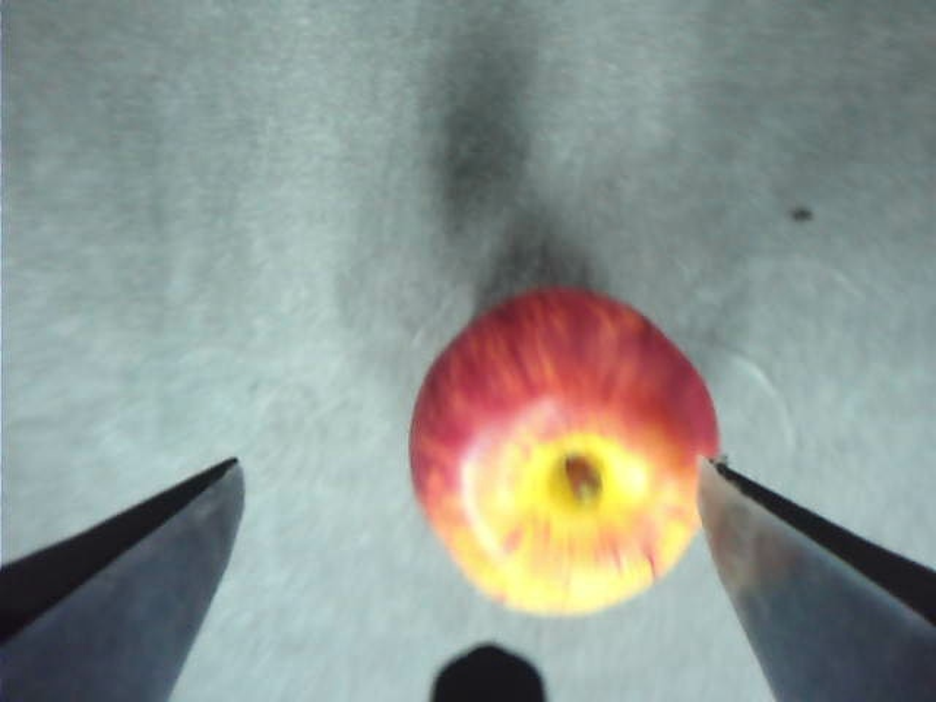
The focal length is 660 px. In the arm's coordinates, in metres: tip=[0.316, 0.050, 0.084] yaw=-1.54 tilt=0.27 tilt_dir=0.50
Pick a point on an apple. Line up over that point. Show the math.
Apple: pixel (563, 445)
Where the gripper would land: (482, 466)
Offset right in the image: about 0.016 m
Offset up in the image: about 0.005 m
Image right, in the arm's axes = (cos(yaw), sin(yaw)) = (cos(-1.54), sin(-1.54)) = (0.031, -1.000)
Image up, in the arm's axes = (-sin(yaw), cos(yaw)) = (1.000, 0.031)
Move = offset right * image right + offset up * image up = 0.016 * (0.031, -1.000) + 0.005 * (1.000, 0.031) = (0.005, -0.016) m
Target = tip + move = (0.316, 0.050) + (0.005, -0.016) = (0.321, 0.034) m
Length of the move = sqrt(0.005^2 + (-0.016)^2) = 0.017 m
Lined up before the move (within 0.02 m)? 0.017 < 0.02, so yes
